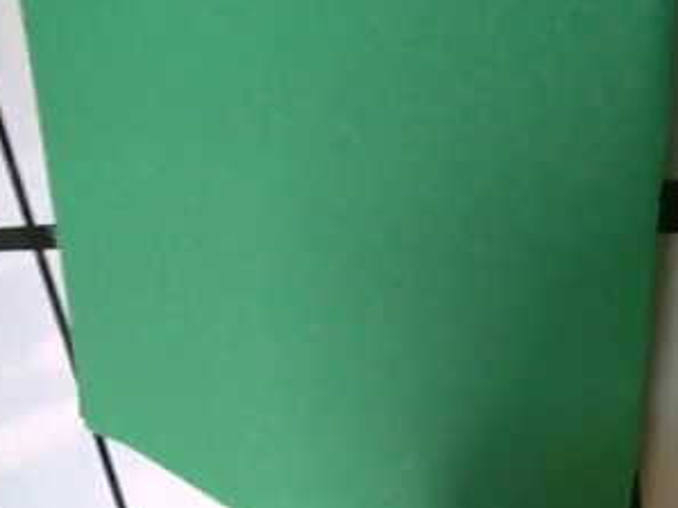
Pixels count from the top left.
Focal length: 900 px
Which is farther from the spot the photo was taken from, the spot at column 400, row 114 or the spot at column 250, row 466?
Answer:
spot at column 250, row 466
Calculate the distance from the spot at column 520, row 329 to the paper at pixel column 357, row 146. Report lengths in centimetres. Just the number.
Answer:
2.4
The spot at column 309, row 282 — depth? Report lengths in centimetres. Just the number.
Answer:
9.8
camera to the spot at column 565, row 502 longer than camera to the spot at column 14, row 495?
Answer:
No.
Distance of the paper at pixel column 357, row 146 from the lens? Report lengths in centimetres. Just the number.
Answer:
8.7
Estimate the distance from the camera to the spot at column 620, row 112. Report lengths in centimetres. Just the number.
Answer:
6.6
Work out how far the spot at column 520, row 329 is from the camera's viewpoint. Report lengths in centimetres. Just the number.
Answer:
7.9
